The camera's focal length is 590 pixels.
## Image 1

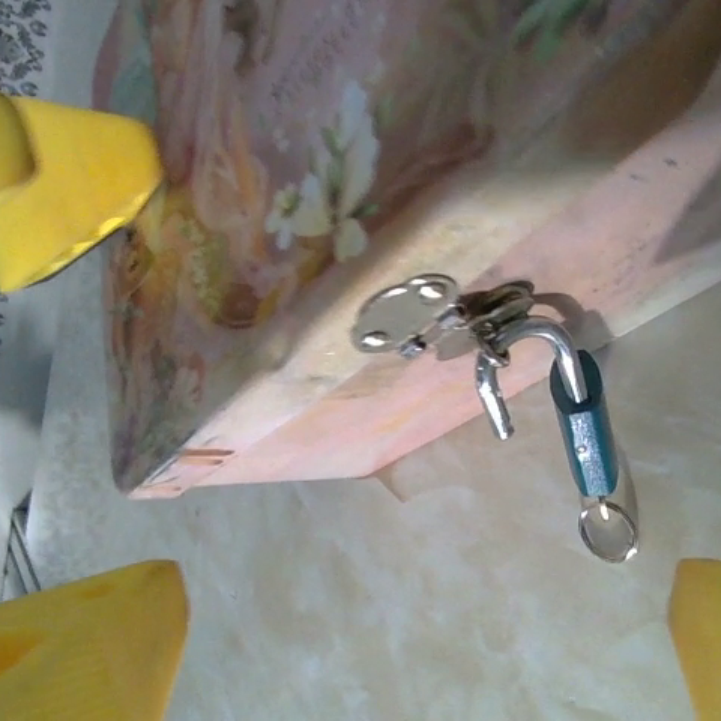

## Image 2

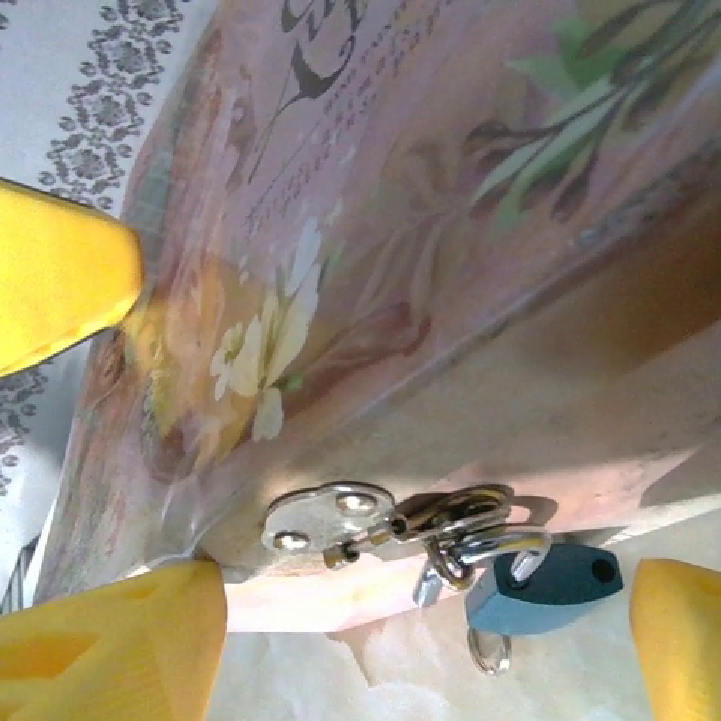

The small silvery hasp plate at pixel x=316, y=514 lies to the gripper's left.
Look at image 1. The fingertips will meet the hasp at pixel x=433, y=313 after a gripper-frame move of 1 mm to the right, 37 mm up and 26 mm forward.
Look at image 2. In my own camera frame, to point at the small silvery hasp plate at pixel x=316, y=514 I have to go up.
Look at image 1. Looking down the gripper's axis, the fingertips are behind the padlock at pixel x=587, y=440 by 37 mm.
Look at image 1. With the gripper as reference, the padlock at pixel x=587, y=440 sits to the right.
